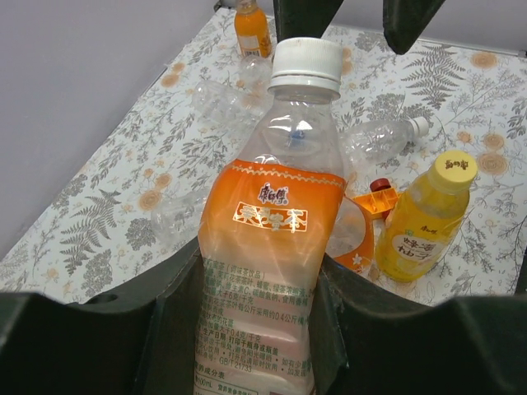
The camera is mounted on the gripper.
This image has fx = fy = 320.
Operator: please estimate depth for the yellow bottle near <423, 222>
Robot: Approximately 281 mm
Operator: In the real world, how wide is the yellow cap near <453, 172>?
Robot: Approximately 29 mm
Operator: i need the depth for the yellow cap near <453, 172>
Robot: Approximately 235 mm
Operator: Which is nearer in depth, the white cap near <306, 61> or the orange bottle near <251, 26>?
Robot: The white cap
